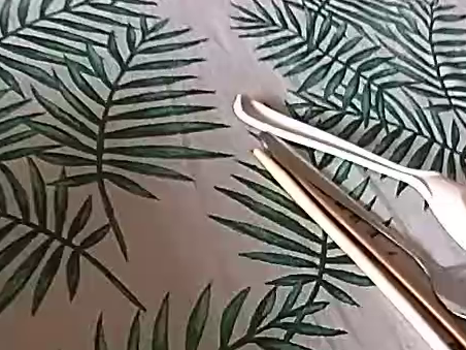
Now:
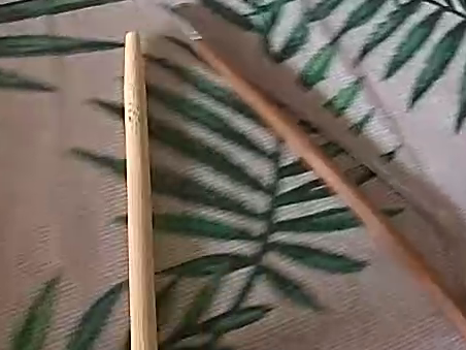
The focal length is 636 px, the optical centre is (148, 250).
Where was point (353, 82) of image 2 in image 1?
[363, 180]
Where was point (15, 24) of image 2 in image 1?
[161, 137]
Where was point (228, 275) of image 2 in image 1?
[303, 285]
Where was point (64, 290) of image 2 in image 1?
[214, 292]
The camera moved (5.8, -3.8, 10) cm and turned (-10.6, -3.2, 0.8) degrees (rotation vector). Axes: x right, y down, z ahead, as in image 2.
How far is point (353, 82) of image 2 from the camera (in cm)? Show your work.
Match in image 1: (363, 180)
Lens distortion: too large to triangulate
Depth by eye: about 16.6 cm
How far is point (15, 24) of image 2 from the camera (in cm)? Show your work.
Match in image 1: (161, 137)
Lens distortion: too large to triangulate
Depth by eye: about 16.9 cm
